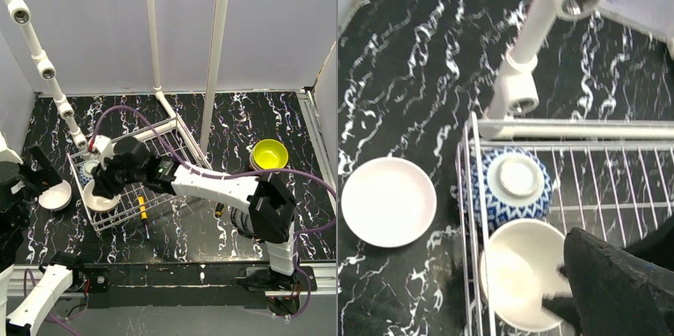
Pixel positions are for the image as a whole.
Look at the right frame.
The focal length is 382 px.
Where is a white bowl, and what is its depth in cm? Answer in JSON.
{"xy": [387, 200], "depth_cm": 49.0}
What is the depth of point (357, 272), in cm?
46.8
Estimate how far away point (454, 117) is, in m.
0.561
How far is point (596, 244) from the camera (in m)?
0.120
